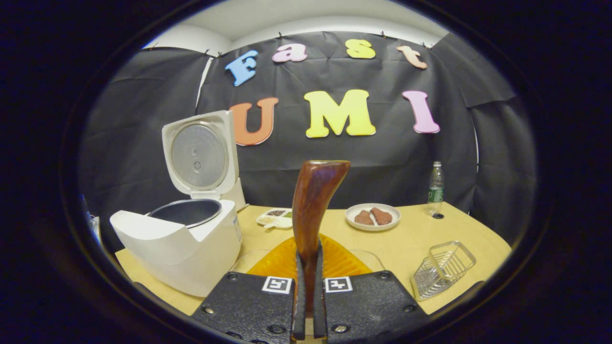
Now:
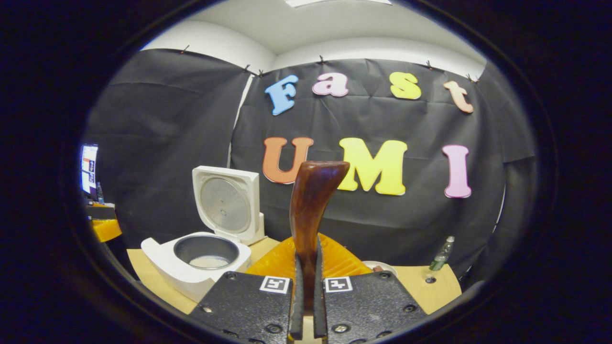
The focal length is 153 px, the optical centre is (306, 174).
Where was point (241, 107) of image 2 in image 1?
[202, 86]
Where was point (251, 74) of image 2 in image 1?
[210, 57]
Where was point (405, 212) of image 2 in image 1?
[380, 149]
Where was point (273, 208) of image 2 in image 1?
[248, 172]
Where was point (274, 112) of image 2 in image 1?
[236, 84]
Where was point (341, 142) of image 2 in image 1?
[306, 96]
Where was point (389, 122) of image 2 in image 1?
[348, 76]
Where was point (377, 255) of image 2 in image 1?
[369, 198]
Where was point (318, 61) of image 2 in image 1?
[277, 37]
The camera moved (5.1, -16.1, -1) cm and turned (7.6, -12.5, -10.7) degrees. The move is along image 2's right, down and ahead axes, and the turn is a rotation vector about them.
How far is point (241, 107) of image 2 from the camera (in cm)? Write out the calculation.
Same point in image 1: (202, 86)
Lens distortion: too large to triangulate
Depth ≈ 94.2 cm
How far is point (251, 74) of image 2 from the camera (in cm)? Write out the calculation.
Same point in image 1: (210, 57)
Lens distortion: too large to triangulate
Depth ≈ 94.8 cm
